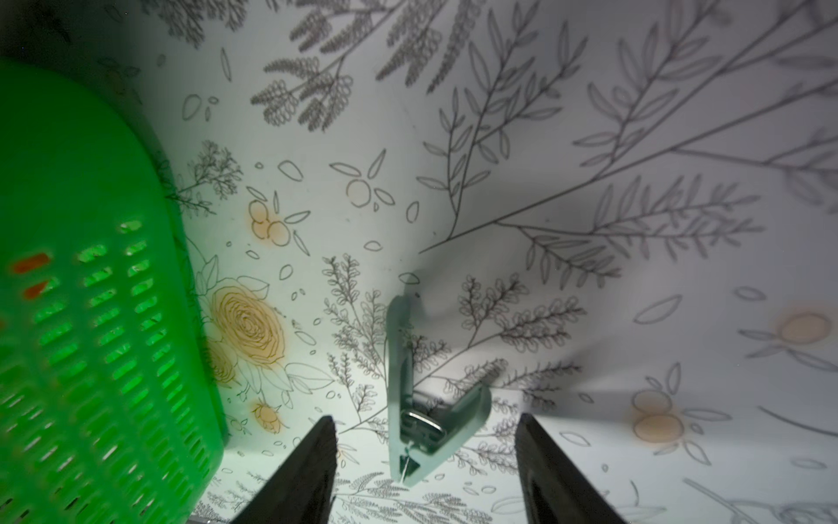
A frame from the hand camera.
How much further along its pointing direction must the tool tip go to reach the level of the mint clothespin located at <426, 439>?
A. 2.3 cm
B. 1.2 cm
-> B
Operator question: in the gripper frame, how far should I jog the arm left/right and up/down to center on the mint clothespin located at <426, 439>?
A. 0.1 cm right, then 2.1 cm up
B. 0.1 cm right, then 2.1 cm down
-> B
